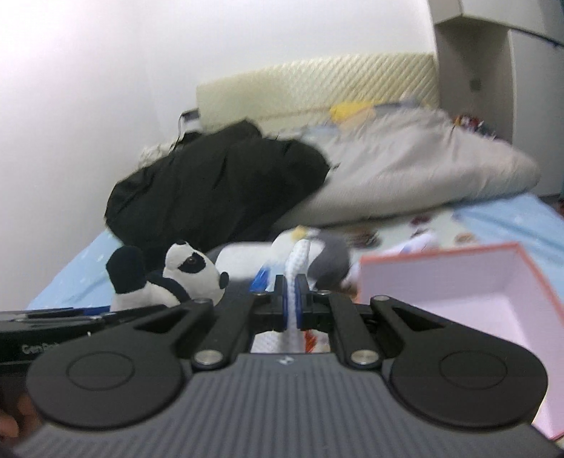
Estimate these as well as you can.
1. Using depth, how far is the white knitted cloth seen at (297,261) from the pink box seen at (473,300) (meters)? A rough figure will do. Number only.
0.45
2. the pink box seen at (473,300) vs the white knitted cloth seen at (297,261), which is further away
pink box
3. How do point (89,60) and point (325,434) compare, which is closer to the camera?
point (325,434)
4. Distance from camera: which is greater, point (285,410) or point (190,4)?
point (190,4)
5. Depth of point (288,86) from the viewer (meters)? A rough figure will do. Number only.
1.70
6. Between point (124,77) and point (285,410), what's the distance (meters)? A rough figure will do. Number only.
2.26
7. Camera distance of point (397,20) (meters)? A rough figure will do. Number only.
1.34
8. How much distance separates the camera from point (124,77) (meters)? A rough figure will do. Number only.
1.54
